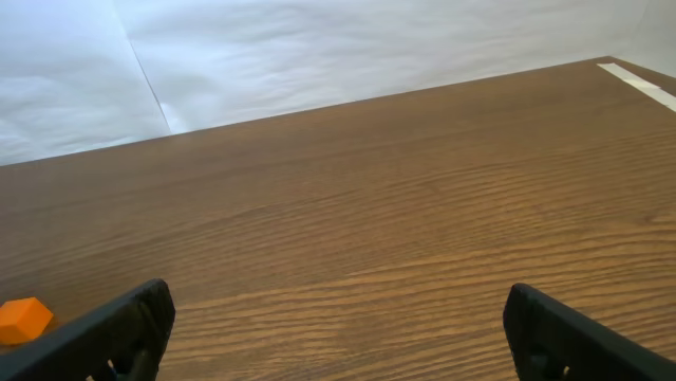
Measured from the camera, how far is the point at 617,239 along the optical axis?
0.294 meters

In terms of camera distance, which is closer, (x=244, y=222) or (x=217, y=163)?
(x=244, y=222)

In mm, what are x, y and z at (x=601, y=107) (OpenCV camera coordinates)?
(370, -121, 478)

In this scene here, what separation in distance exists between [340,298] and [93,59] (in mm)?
537

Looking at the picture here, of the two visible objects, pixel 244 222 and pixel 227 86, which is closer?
pixel 244 222

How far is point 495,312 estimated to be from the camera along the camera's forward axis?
0.256 meters

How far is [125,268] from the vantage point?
35.3 centimetres

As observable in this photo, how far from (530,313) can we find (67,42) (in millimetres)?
671

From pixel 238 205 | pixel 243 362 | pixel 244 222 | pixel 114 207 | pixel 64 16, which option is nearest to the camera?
pixel 243 362

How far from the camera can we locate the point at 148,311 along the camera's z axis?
0.087 meters

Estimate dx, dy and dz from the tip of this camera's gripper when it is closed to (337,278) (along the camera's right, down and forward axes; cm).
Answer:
(0.1, 4.4, 20.4)

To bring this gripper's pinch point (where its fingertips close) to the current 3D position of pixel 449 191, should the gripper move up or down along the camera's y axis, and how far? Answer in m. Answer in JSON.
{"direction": "up", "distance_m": 0.034}

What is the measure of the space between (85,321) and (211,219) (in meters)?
0.338

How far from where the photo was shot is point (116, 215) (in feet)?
1.423

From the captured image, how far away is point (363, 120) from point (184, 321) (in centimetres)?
38.5

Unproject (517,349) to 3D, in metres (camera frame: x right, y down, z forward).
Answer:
(0.048, 0.041, 0.091)

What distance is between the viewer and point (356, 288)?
0.292 metres

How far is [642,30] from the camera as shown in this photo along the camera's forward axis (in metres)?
0.592

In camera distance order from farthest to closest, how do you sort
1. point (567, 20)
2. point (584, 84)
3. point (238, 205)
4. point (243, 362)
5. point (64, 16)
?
point (567, 20)
point (584, 84)
point (64, 16)
point (238, 205)
point (243, 362)

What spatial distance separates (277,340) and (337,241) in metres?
0.110

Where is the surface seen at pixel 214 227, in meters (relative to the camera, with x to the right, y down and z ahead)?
(-0.136, 0.037, 0.386)

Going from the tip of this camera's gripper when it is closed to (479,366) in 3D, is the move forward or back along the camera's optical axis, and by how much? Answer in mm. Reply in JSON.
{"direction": "forward", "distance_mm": 128}

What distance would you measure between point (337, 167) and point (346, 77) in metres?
0.217

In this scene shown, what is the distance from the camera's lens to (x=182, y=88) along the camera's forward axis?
56.8 cm

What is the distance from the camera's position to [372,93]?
611 millimetres

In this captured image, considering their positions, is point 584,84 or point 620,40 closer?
point 584,84

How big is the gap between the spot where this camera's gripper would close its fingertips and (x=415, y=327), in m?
0.181
